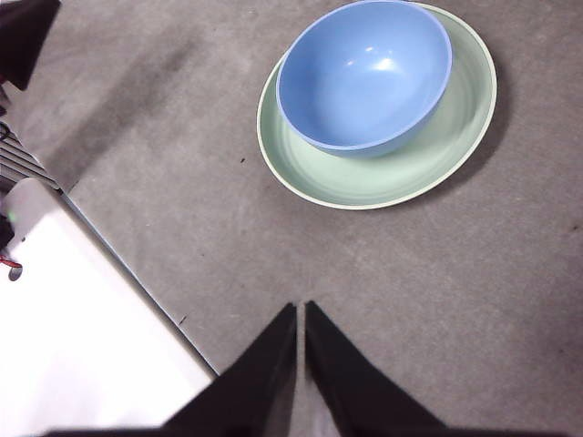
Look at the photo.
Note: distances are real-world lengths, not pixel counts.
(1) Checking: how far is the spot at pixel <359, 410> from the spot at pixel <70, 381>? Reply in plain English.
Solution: approx 0.398 m
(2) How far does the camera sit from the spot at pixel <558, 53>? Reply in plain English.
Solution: It's about 0.330 m away.
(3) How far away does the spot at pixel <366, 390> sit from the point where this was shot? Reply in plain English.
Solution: It's 0.076 m away.
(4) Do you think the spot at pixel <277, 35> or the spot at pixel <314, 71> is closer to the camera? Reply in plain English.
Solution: Looks like the spot at pixel <314, 71>.
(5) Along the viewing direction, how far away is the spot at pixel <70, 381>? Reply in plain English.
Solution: It's roughly 0.379 m from the lens.
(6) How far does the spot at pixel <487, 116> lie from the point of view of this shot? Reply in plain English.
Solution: Depth: 0.305 m.
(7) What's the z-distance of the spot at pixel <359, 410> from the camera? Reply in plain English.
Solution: Close to 0.070 m.
